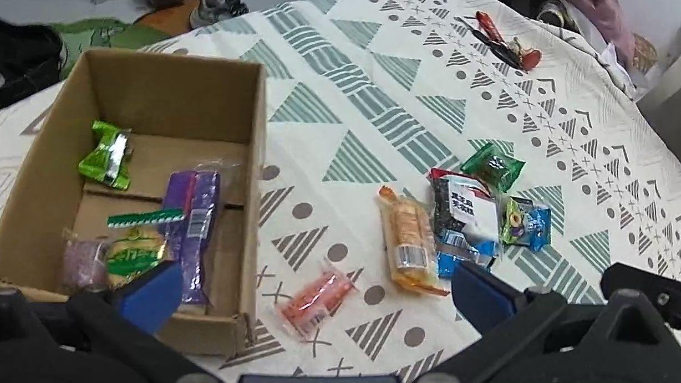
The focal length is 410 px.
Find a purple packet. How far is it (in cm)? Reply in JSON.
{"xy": [193, 234], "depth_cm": 27.5}
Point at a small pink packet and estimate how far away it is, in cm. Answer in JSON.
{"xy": [318, 295], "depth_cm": 30.2}
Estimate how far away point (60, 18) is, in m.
1.107
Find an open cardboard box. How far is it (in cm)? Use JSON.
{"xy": [46, 178], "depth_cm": 24.4}
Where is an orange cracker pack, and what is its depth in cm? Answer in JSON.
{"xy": [410, 239], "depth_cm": 31.8}
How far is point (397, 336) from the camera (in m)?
0.290
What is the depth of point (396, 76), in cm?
50.0
